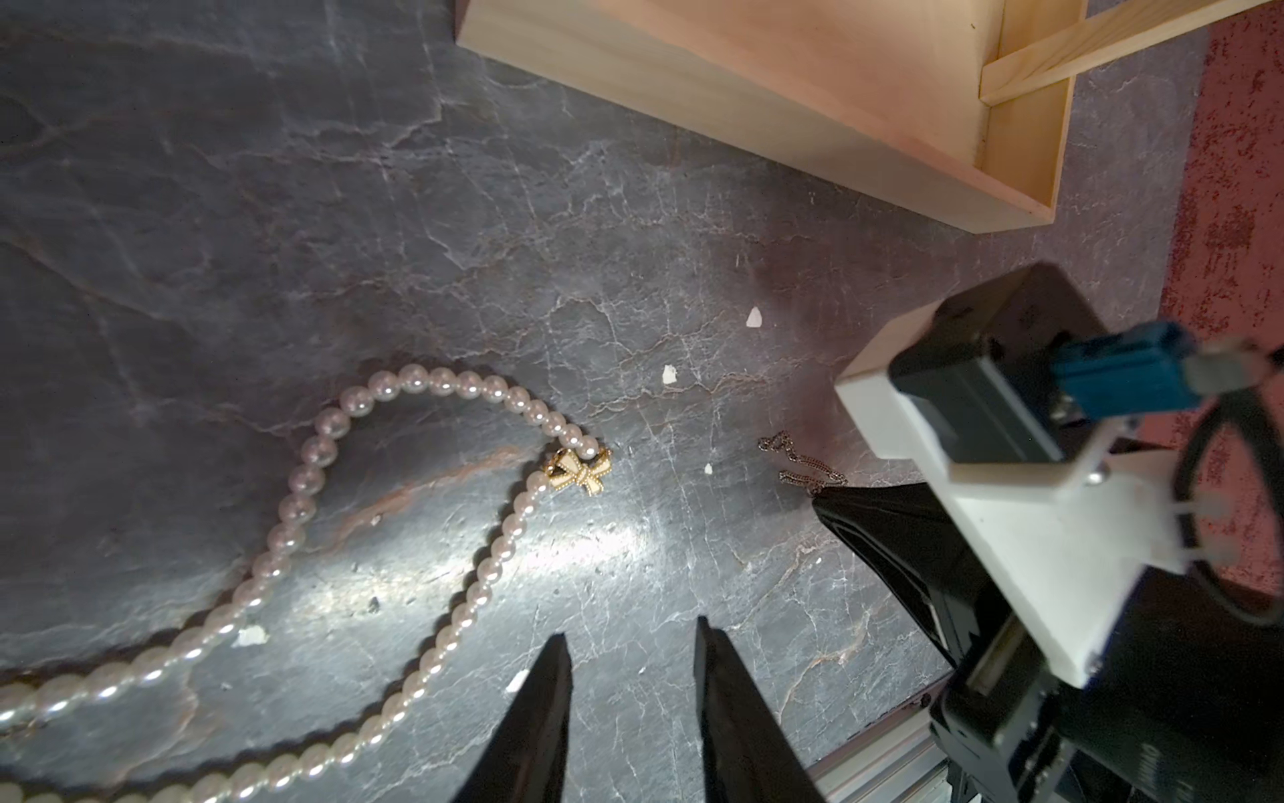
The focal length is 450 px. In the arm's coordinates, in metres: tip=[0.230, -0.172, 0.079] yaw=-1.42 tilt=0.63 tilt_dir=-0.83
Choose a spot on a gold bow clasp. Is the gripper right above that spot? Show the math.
Gold bow clasp: at (579, 474)
Going straight down, the gripper lands at: (532, 533)
Gap right in the image ~ 0.015 m
Gap up in the image ~ 0.018 m
Image right, in the arm's axes = (cos(yaw), sin(yaw)) = (cos(-1.42), sin(-1.42)) = (0.150, -0.989)
Image up, in the arm's axes = (-sin(yaw), cos(yaw)) = (0.989, 0.150)
Move = gap right * image right + gap up * image up = 0.015 * (0.150, -0.989) + 0.018 * (0.989, 0.150) = (0.020, -0.012) m
Target = tip + move = (0.230, -0.172) + (0.020, -0.012) = (0.250, -0.184) m
Distance to move = sqrt(0.020**2 + (-0.012)**2) = 0.023 m
Lined up (within 0.02 m)? 0.023 >= 0.02, so no
